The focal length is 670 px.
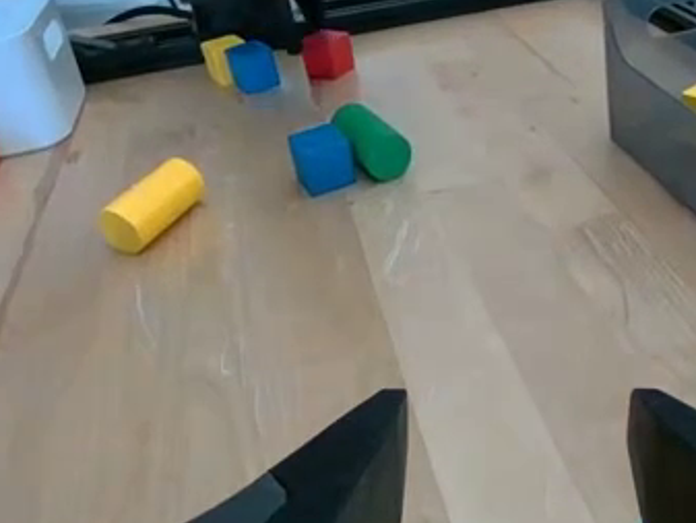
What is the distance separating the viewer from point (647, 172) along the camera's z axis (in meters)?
0.378

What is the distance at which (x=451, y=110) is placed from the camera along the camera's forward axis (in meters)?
0.492

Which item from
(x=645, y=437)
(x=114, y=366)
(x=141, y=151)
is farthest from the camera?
(x=141, y=151)

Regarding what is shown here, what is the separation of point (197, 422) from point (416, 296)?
4.54 inches

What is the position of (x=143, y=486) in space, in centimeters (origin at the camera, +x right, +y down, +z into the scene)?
(-7.7, 8.7, 26.7)

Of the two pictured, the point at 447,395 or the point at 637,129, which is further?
the point at 637,129

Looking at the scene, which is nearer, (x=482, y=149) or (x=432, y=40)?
(x=482, y=149)

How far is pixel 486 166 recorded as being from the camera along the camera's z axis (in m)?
0.419

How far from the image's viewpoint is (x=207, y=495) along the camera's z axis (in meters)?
0.257

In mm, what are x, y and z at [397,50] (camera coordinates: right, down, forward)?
(47, -189, 611)

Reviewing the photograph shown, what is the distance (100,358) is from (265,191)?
0.153 meters

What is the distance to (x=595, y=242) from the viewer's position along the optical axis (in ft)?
1.099

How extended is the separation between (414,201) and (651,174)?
14.2cm

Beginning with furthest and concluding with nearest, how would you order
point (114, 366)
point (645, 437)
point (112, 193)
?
1. point (112, 193)
2. point (114, 366)
3. point (645, 437)

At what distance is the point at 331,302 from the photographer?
0.336 meters

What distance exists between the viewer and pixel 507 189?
393 millimetres

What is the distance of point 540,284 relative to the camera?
0.318m

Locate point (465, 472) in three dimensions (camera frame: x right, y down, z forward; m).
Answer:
(0.044, 0.078, 0.240)

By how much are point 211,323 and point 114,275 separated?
81mm

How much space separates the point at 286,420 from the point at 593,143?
271 millimetres

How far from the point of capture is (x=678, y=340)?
27.1 cm

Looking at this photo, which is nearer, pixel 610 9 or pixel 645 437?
pixel 645 437

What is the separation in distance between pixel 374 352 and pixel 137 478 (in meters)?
0.108
